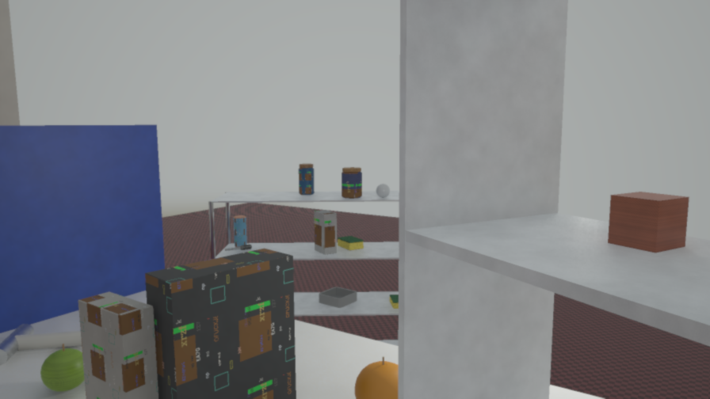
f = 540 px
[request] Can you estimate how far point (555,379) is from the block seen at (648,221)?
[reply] approx. 189 cm
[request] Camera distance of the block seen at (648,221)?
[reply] approx. 43 cm
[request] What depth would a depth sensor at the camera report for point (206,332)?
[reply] approx. 60 cm
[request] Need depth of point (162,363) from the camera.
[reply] approx. 60 cm
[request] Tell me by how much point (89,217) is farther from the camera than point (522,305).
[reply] approx. 48 cm
